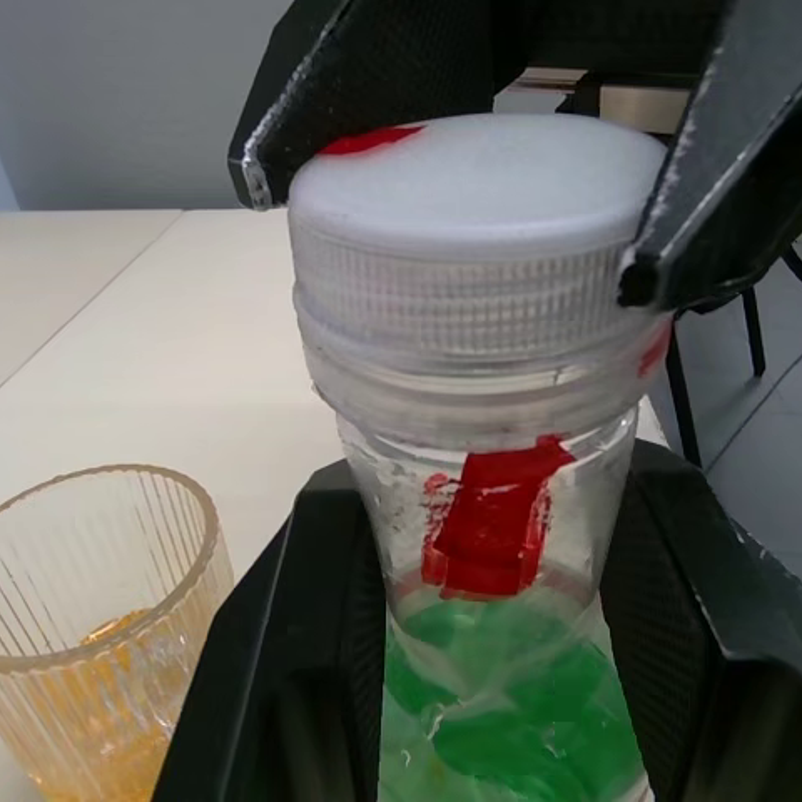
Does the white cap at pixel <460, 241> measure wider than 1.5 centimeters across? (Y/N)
Y

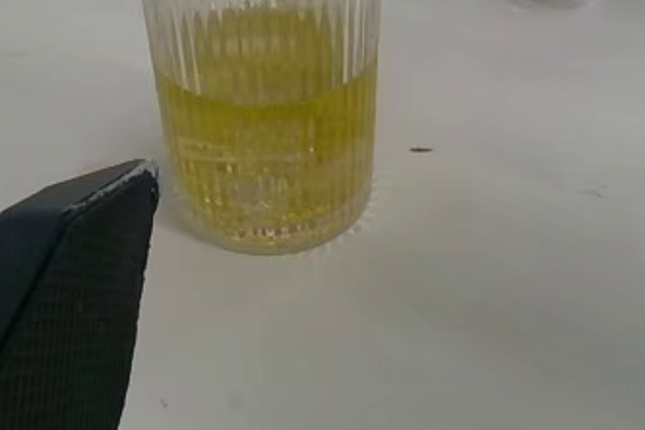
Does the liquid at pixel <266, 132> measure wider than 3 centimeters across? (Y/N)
Y

